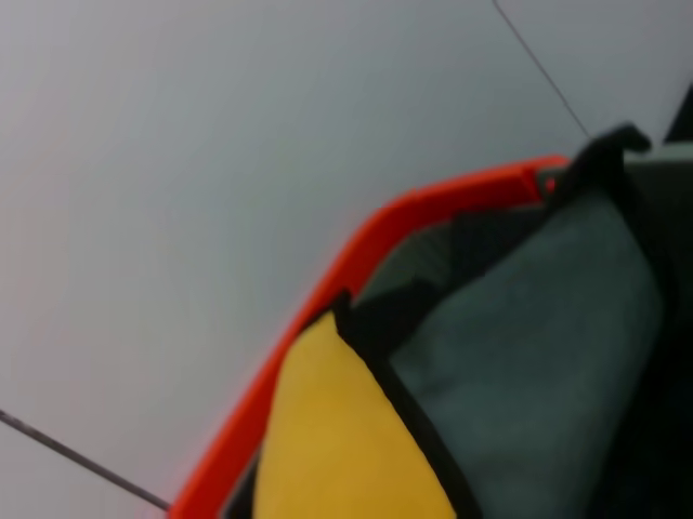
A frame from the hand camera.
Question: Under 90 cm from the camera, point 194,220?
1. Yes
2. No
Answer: 1. Yes

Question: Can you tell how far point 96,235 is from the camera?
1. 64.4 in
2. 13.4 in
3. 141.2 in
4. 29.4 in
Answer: 2. 13.4 in

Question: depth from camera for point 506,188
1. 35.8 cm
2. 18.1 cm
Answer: 1. 35.8 cm

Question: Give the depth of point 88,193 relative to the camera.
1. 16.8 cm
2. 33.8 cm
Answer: 2. 33.8 cm

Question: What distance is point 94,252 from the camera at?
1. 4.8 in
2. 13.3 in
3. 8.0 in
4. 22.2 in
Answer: 2. 13.3 in

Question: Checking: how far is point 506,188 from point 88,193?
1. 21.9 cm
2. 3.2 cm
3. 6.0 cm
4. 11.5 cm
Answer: 1. 21.9 cm

